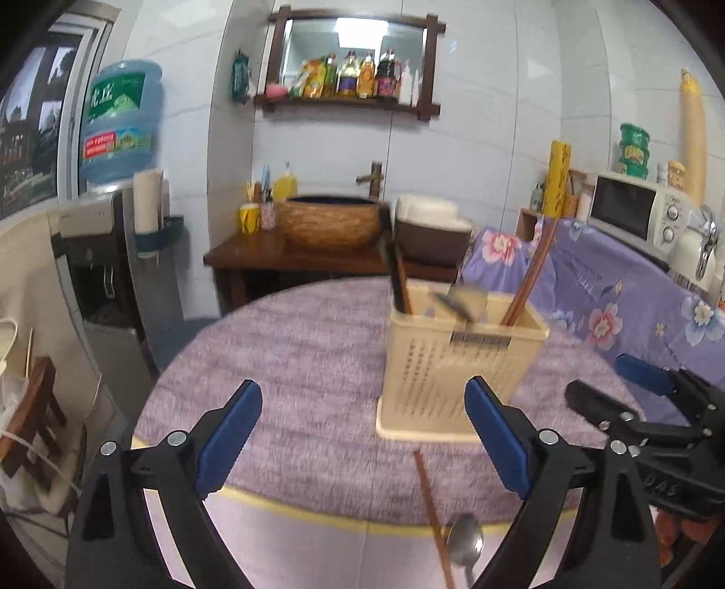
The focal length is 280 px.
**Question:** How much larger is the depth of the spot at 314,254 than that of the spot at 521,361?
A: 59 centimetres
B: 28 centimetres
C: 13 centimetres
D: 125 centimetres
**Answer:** A

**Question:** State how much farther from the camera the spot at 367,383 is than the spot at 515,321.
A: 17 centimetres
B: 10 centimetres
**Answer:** B

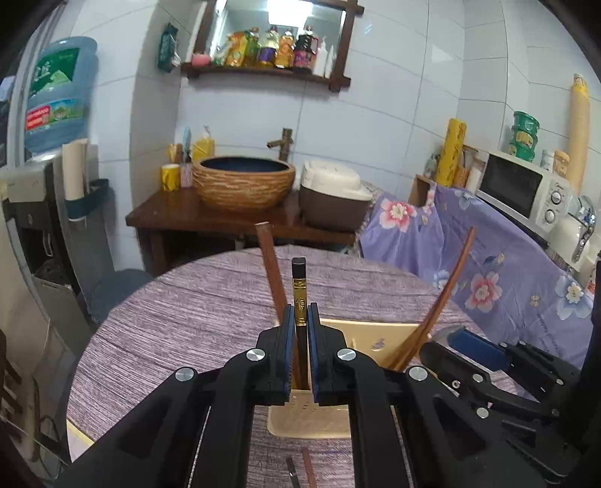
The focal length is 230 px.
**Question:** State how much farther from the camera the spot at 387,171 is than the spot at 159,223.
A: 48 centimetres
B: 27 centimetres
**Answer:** A

